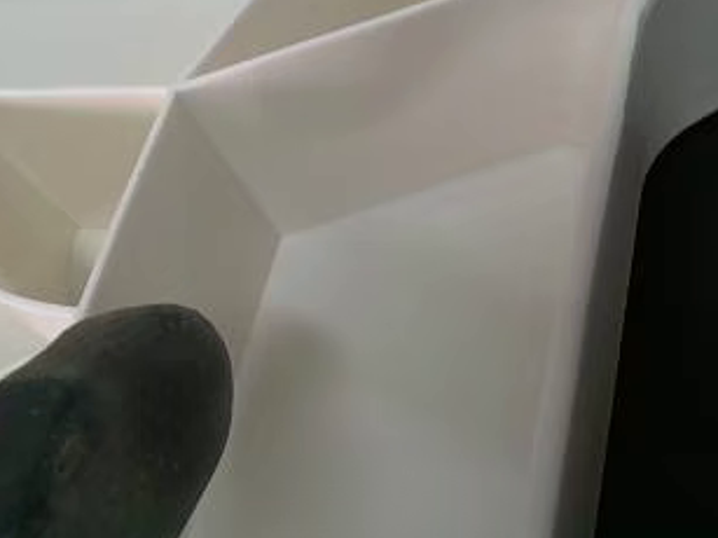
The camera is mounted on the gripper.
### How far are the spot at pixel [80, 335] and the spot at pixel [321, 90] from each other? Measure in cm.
4.4 cm.

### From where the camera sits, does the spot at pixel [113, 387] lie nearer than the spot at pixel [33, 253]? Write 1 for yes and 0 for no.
1

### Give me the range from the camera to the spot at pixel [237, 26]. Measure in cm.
12.6 cm.

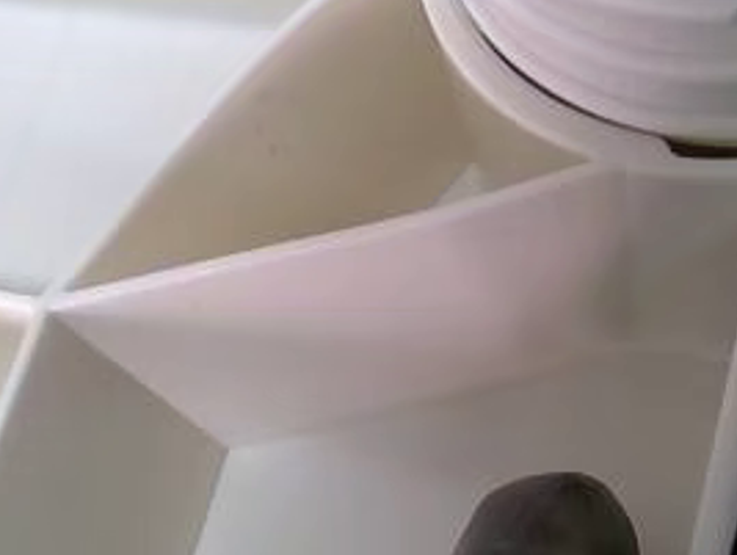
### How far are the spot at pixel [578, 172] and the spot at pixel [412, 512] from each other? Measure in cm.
4.9 cm.

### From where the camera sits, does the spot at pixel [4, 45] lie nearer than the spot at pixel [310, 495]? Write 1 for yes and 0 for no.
0

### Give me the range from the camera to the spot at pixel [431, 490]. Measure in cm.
11.9 cm.

